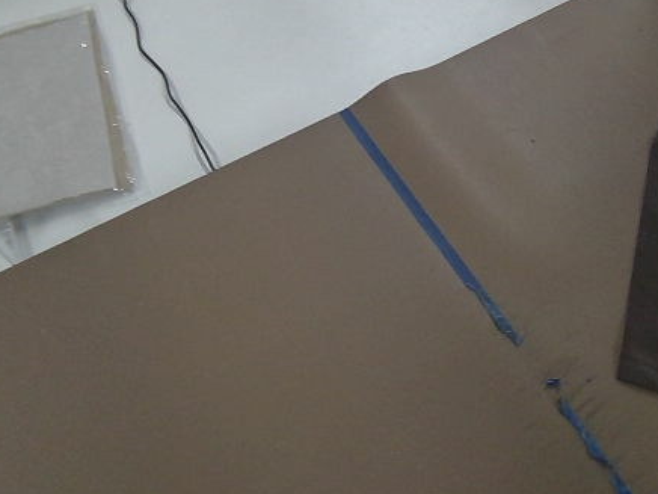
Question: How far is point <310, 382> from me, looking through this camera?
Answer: Close to 499 mm.

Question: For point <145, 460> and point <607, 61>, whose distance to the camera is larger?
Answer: I'd go with point <607, 61>.

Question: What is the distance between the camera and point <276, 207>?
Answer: The depth is 568 mm.

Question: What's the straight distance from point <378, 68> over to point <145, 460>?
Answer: Around 477 mm.

